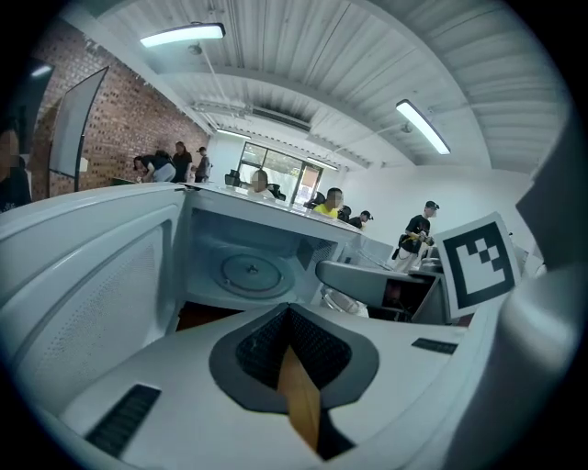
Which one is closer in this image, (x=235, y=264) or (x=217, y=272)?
(x=217, y=272)

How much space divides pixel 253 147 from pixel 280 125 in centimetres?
186.9

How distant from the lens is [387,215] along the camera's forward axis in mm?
3172

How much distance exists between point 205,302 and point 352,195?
517.7 centimetres

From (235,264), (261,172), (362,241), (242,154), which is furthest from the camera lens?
(242,154)

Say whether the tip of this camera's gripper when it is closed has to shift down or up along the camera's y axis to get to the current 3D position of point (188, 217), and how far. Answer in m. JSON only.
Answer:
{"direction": "up", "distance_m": 0.078}

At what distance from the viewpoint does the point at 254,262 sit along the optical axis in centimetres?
44.9

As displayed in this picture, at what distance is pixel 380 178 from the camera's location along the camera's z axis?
357.5cm

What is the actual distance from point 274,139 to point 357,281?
17.845 ft

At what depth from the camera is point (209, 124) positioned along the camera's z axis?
136.12 inches

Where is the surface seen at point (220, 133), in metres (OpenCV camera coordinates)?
(-2.520, -3.510, 4.003)

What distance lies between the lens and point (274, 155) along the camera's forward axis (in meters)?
4.529

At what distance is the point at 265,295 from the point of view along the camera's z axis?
31.6cm

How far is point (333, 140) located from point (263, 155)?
239.9cm

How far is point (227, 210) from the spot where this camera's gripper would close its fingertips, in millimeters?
177

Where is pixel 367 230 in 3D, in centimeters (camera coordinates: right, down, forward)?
(219.0, -3.2, 370.1)

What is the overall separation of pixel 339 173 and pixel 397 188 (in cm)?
246.1

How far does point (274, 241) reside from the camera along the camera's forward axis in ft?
1.717

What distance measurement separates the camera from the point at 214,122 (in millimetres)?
3521

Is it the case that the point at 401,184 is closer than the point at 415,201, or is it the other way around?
the point at 415,201

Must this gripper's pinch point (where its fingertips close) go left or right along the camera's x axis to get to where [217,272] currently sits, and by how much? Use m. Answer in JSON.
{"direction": "left", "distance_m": 0.206}

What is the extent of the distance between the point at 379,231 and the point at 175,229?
3992 mm

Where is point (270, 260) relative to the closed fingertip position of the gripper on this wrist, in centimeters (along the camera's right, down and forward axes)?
(-8.6, 5.0, 38.6)

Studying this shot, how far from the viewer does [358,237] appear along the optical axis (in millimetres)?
286

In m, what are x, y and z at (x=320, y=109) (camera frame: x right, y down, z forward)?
(0.611, -2.650, 2.389)

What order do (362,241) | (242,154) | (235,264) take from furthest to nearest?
(242,154) > (235,264) > (362,241)
